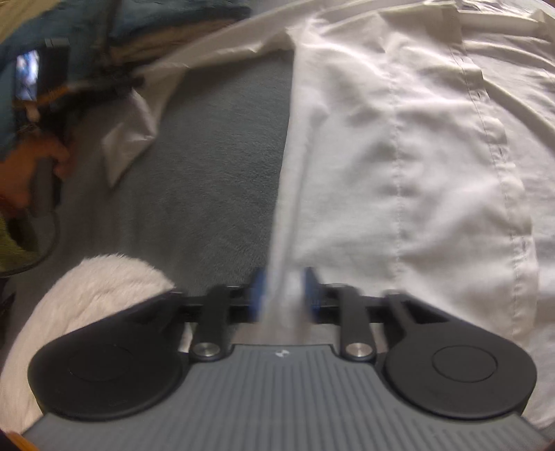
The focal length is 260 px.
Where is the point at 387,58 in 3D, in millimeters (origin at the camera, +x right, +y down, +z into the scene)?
(107, -174, 207)

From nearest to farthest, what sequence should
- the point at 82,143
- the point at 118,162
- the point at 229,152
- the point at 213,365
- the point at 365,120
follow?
the point at 213,365
the point at 365,120
the point at 229,152
the point at 118,162
the point at 82,143

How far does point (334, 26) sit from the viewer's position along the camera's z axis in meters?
0.25

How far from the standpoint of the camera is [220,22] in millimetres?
361

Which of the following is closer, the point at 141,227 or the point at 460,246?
the point at 460,246

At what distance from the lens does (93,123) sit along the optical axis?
0.43 m

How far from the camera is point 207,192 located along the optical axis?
216 mm

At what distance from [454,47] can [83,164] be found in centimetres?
59.9

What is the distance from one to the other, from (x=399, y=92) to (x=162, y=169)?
0.24 meters

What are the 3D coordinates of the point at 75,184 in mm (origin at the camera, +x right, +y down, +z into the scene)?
(-375, -80, 352)

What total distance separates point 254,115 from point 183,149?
82 millimetres

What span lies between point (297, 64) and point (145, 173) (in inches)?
8.05

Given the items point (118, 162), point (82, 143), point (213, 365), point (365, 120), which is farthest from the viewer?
point (82, 143)

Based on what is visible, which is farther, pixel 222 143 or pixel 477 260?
pixel 222 143

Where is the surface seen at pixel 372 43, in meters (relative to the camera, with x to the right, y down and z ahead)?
(0.101, -0.209, 0.223)

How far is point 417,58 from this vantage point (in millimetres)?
196

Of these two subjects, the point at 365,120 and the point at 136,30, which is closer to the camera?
the point at 365,120

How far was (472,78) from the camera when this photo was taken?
0.17m

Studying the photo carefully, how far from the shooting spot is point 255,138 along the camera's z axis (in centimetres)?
21.9

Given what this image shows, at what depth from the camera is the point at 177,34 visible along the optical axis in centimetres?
35.1

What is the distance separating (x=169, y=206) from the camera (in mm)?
226

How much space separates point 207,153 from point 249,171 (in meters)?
0.06

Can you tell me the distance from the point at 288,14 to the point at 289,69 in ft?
0.43
